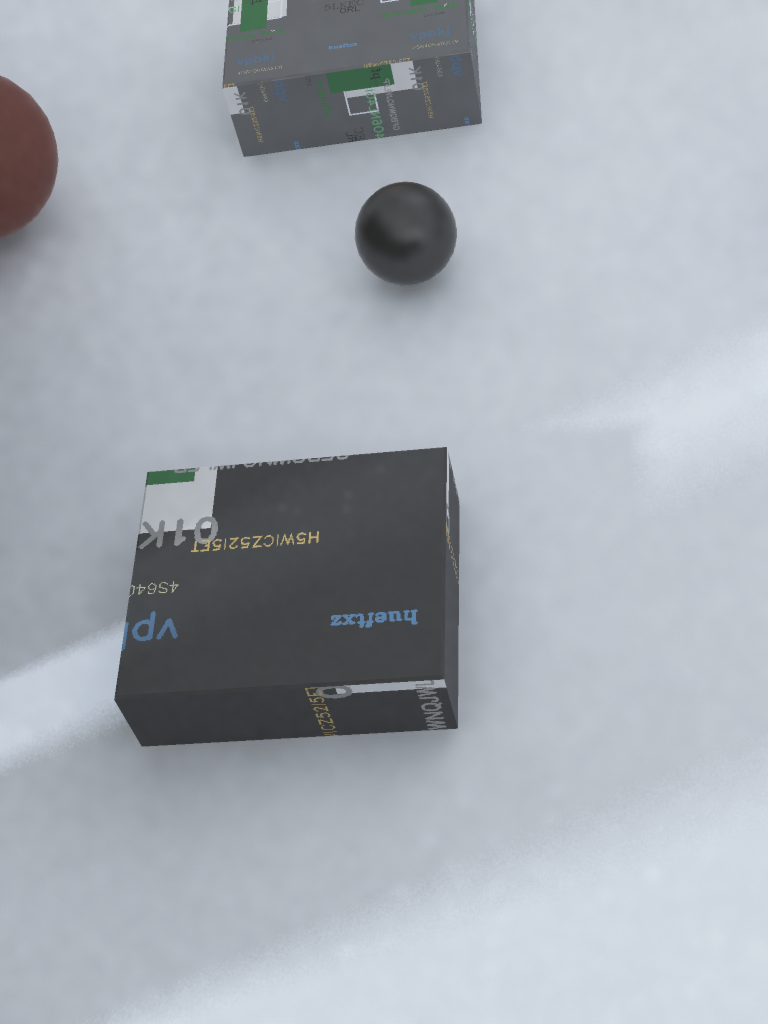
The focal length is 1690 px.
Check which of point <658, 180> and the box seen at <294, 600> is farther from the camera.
point <658, 180>
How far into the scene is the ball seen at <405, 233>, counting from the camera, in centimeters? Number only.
50.9
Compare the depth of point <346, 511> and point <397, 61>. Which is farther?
point <397, 61>
